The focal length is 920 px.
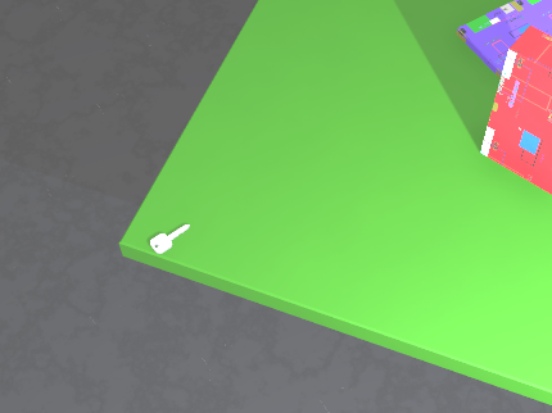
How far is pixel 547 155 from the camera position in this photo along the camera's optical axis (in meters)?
0.92

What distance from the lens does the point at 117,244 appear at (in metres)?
1.75

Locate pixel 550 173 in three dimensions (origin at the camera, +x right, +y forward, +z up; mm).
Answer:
(281, 939, 34)

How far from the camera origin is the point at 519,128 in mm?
922

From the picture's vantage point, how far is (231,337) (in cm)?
163.7

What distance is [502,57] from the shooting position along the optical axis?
1.05m

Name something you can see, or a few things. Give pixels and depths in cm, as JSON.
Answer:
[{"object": "key", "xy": [166, 240], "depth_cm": 93.9}, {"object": "box", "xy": [543, 108], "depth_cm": 87.8}]

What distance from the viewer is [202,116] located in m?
1.03

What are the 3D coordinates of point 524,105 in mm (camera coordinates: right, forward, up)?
(242, 893, 98)

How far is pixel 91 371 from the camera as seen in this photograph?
1.61 metres

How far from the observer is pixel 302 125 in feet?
3.34
